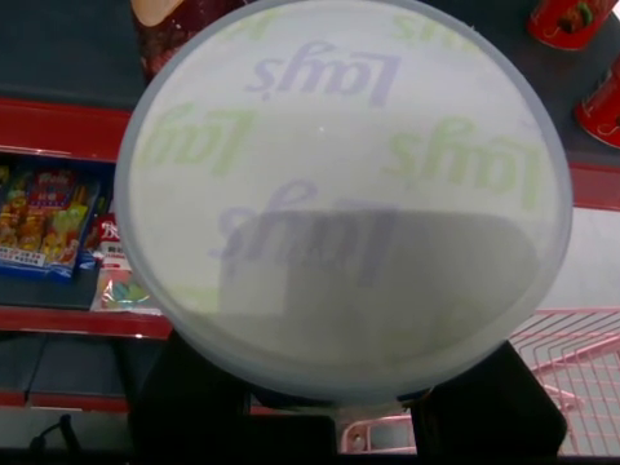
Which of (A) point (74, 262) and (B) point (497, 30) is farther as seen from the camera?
(A) point (74, 262)

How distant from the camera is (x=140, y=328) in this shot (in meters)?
0.666

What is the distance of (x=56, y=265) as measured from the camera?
64.5 centimetres

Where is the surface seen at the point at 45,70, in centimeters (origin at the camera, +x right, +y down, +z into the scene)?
(-20.7, -12.7, 32.1)

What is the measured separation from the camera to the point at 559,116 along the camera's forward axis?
40.5cm

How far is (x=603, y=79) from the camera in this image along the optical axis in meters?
0.376

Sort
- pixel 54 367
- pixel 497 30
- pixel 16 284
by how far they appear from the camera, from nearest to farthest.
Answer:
1. pixel 497 30
2. pixel 16 284
3. pixel 54 367

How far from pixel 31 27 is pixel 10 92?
83mm

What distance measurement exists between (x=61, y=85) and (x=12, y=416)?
976 mm

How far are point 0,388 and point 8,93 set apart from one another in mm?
901

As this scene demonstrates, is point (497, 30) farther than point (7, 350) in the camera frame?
No

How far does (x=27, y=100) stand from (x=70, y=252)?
1.360ft

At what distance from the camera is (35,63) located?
324 mm

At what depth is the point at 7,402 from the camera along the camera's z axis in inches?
36.91

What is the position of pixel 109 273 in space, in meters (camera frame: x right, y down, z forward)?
(-0.322, 0.066, 0.663)

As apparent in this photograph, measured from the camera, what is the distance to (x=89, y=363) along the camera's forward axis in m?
0.969

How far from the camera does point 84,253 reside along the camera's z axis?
2.216 feet

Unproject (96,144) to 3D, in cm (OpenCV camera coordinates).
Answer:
(-16.6, -6.8, 32.1)

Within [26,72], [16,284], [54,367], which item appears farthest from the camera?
[54,367]

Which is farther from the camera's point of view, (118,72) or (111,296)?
(111,296)

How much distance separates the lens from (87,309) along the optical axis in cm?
64.2

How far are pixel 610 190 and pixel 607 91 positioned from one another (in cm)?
8.7

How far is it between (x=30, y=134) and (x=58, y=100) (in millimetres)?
36
